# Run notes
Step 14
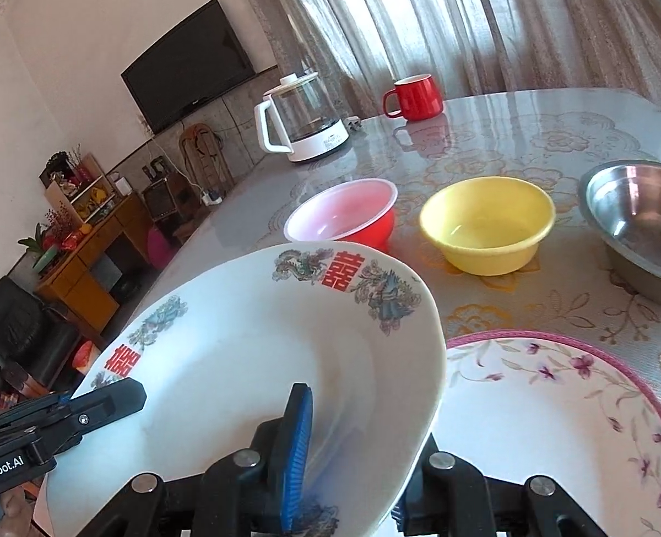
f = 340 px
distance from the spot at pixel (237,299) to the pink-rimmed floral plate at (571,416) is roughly twenty centimetres
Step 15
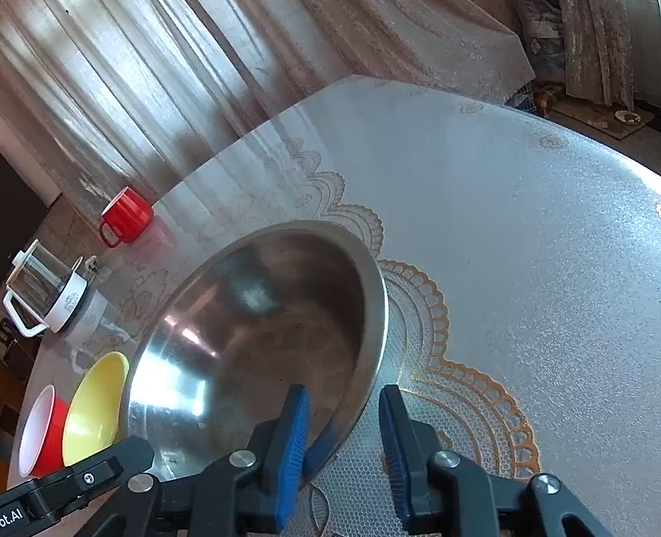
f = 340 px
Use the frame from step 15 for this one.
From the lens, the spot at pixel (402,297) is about twenty centimetres away.
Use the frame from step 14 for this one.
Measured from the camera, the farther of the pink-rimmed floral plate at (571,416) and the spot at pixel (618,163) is the spot at pixel (618,163).
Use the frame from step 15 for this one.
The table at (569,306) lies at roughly fourteen centimetres from the camera.
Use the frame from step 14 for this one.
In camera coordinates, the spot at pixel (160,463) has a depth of thirteen centimetres.
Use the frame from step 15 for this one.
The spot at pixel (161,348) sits nineteen centimetres from the camera.
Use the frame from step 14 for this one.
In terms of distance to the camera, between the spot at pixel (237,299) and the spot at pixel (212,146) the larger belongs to the spot at pixel (212,146).
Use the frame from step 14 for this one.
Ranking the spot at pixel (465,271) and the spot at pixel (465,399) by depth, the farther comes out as the spot at pixel (465,271).
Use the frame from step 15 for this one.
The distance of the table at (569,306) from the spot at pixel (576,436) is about seven centimetres.
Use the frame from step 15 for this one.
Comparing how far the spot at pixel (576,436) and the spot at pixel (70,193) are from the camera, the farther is the spot at pixel (70,193).
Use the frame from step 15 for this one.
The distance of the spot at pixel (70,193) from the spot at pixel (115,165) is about thirty-three centimetres.
